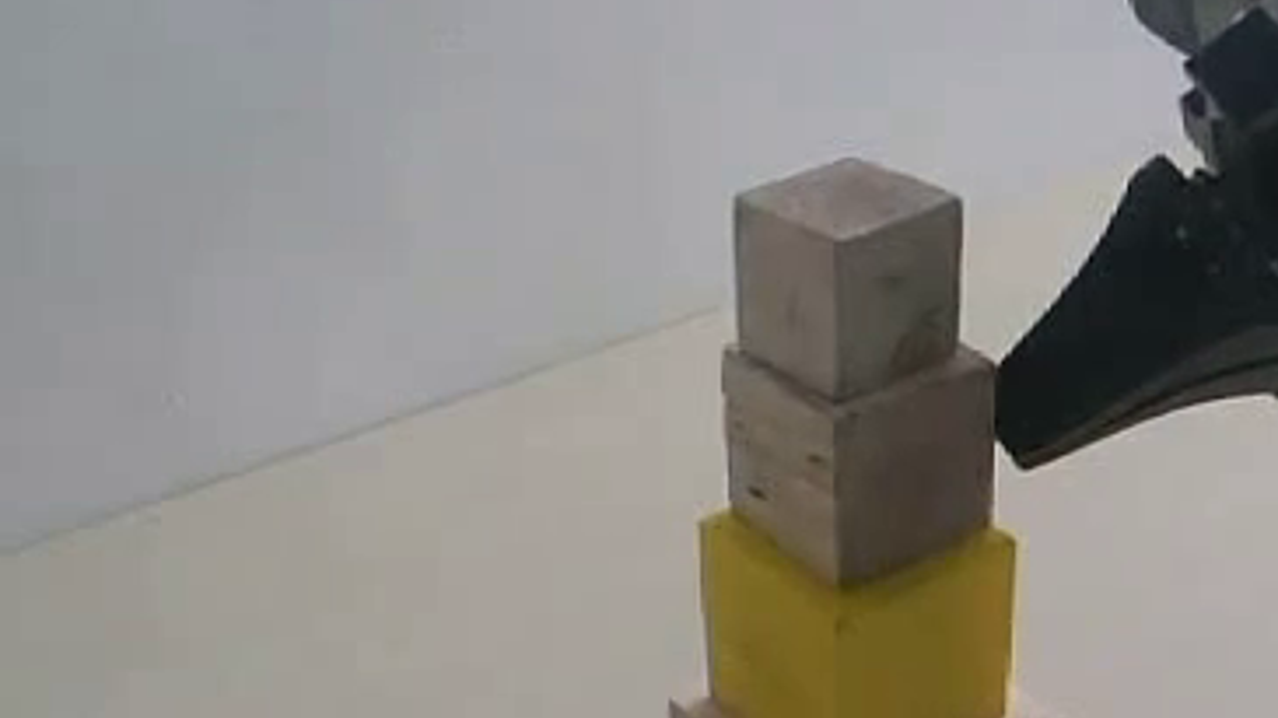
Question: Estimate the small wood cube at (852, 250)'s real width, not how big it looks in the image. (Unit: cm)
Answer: 5.3 cm

